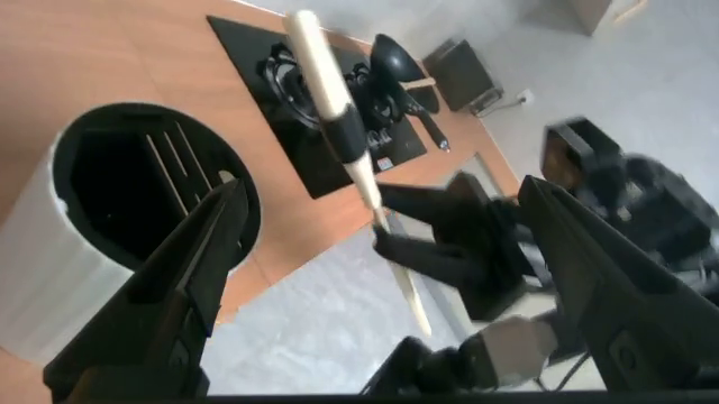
Tell me the distance from the viewpoint to the counter at pixel (101, 45). Answer absent if you can't see it.
=> approximately 51.0 cm
